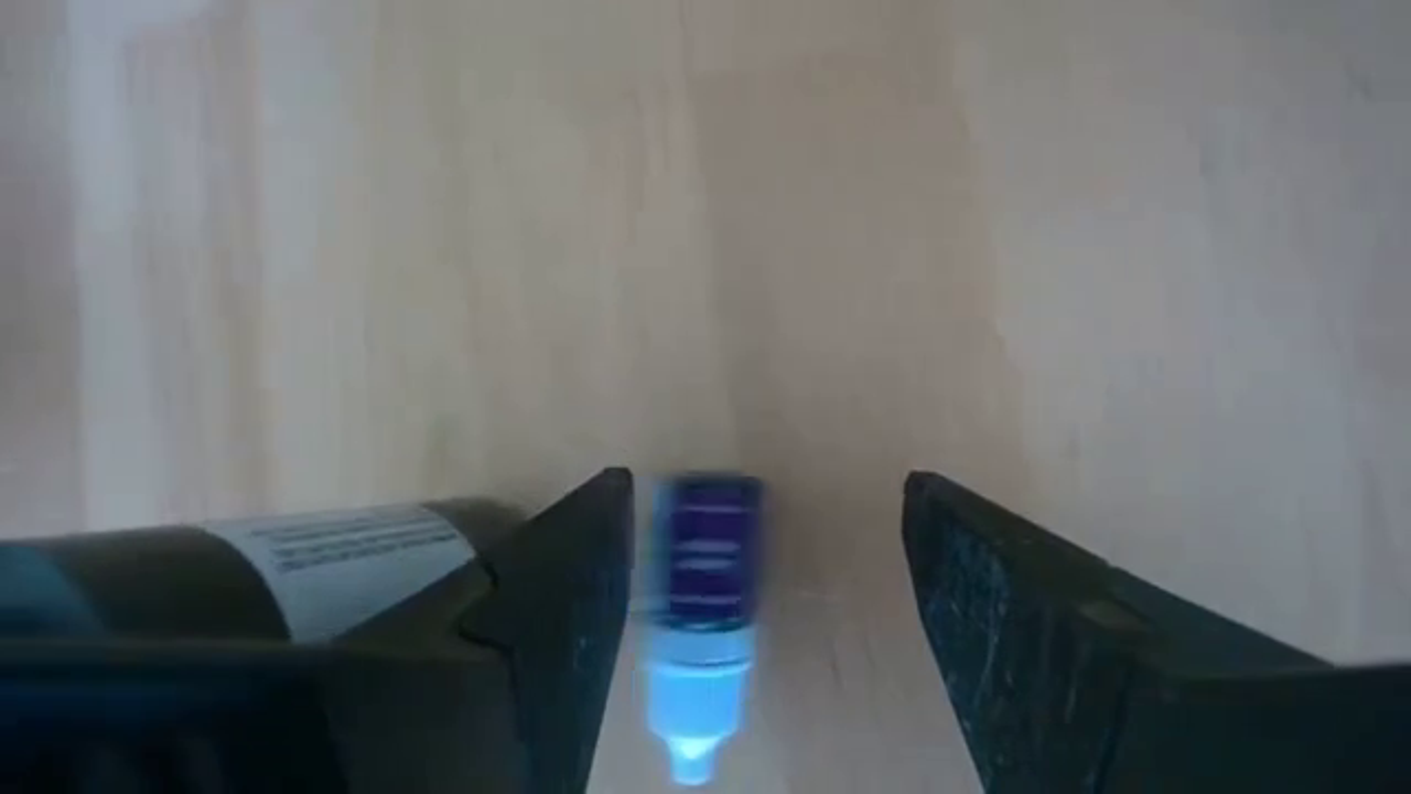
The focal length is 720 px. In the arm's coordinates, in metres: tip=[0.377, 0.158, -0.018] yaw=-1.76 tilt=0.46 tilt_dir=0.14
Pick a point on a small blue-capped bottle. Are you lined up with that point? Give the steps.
Small blue-capped bottle: pixel (708, 519)
Going straight down, the gripper lands at: (772, 520)
Offset right in the image ≈ -0.008 m
Offset up in the image ≈ 0.001 m
Image right, in the arm's axes = (cos(yaw), sin(yaw)) = (cos(-1.76), sin(-1.76)) = (-0.188, -0.982)
Image up, in the arm's axes = (-sin(yaw), cos(yaw)) = (0.982, -0.188)
Move = offset right * image right + offset up * image up = -0.008 * (-0.188, -0.982) + 0.001 * (0.982, -0.188) = (0.002, 0.008) m
Goal = tip + move = (0.377, 0.158) + (0.002, 0.008) = (0.379, 0.166) m
Distance to move = sqrt(0.002^2 + 0.008^2) = 0.008 m
Lined up (within 0.02 m)? 0.008 < 0.02, so yes
